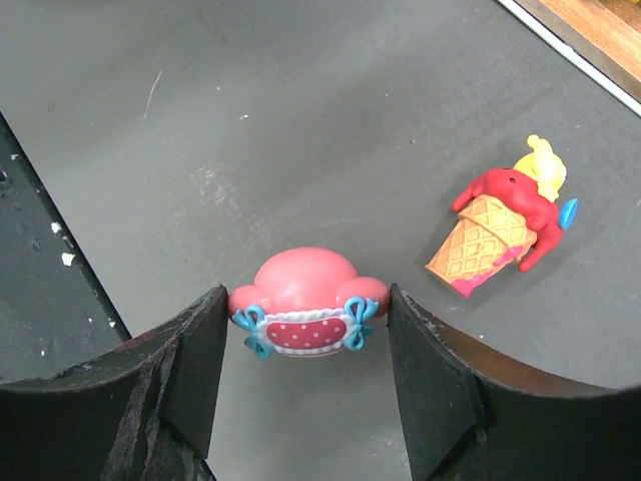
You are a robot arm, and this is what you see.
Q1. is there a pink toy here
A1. Yes.

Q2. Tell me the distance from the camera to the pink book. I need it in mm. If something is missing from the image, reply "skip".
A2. skip

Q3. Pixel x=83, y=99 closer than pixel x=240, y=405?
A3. No.

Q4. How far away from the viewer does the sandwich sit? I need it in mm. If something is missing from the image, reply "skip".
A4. skip

